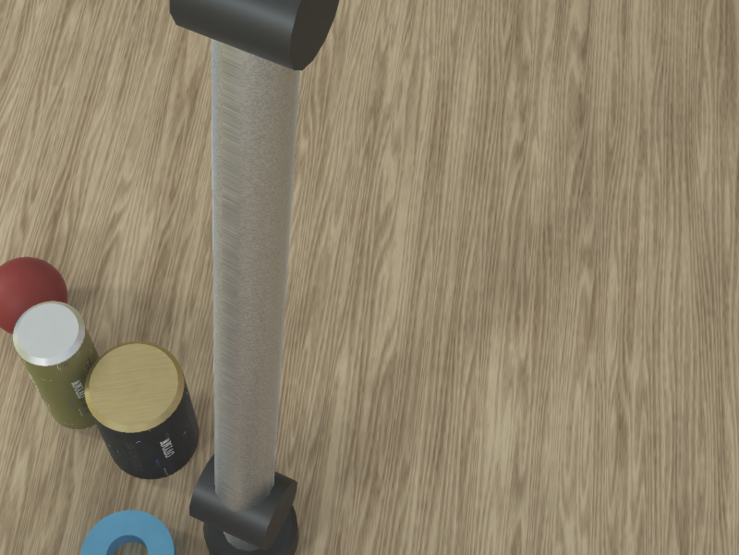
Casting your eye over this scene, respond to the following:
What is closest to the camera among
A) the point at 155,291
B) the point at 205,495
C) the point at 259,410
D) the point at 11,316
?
the point at 259,410

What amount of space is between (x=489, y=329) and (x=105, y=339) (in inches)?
12.83

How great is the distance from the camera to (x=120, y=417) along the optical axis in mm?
957

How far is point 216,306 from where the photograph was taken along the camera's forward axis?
2.460ft

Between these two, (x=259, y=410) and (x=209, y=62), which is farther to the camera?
(x=209, y=62)

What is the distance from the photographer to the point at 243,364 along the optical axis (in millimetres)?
777

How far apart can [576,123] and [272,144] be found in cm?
63.4

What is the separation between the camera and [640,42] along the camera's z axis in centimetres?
126.2

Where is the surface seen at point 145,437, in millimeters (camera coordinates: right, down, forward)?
(-166, 119, 969)

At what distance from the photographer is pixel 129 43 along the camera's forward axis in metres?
1.258

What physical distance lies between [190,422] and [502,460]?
0.253 meters

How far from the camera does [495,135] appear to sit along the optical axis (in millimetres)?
1210

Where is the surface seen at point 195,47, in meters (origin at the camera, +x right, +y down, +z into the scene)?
(-0.167, -0.221, 1.256)

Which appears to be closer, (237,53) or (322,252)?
(237,53)

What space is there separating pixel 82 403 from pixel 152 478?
83 mm

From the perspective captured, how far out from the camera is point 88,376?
975 mm

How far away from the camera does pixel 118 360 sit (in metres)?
0.979
